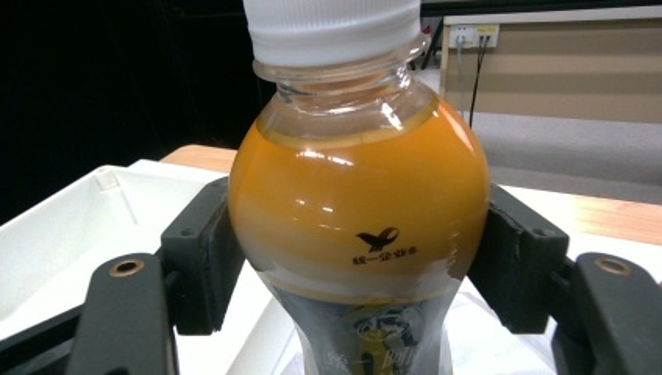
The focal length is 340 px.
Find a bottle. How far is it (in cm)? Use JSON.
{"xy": [359, 191], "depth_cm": 6.3}
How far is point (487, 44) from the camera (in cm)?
127.4
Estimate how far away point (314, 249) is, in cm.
6.5
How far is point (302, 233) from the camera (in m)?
0.07
